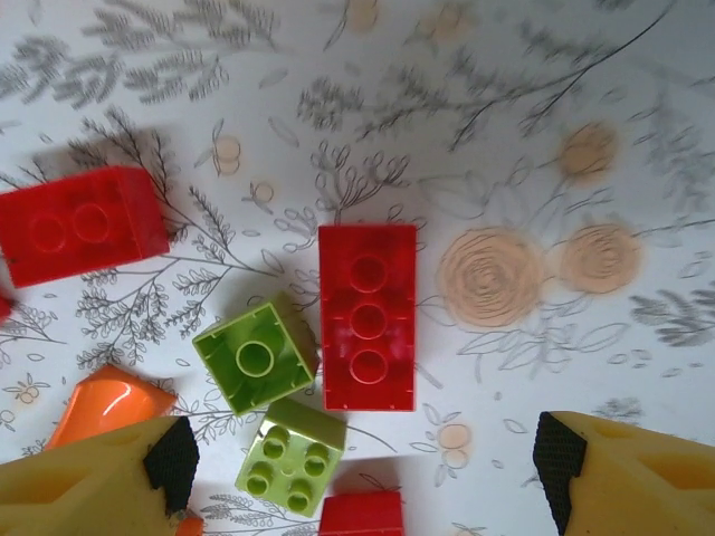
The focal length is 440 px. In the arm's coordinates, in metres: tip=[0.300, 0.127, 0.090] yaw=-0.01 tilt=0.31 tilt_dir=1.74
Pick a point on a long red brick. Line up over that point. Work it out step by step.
Long red brick: at (368, 316)
Going straight down, the gripper lands at: (373, 349)
Offset right in the image ~ -0.002 m
Offset up in the image ~ 0.012 m
Image right, in the arm's axes = (cos(yaw), sin(yaw)) = (cos(-0.01), sin(-0.01)) = (1.000, -0.010)
Image up, in the arm's axes = (-sin(yaw), cos(yaw)) = (0.010, 1.000)
Move = offset right * image right + offset up * image up = -0.002 * (1.000, -0.010) + 0.012 * (0.010, 1.000) = (-0.002, 0.012) m
Target = tip + move = (0.300, 0.127) + (-0.002, 0.012) = (0.298, 0.139) m
Distance to move = sqrt((-0.002)**2 + 0.012**2) = 0.012 m
Lined up to begin with (within 0.02 m)? 0.012 < 0.02, so yes
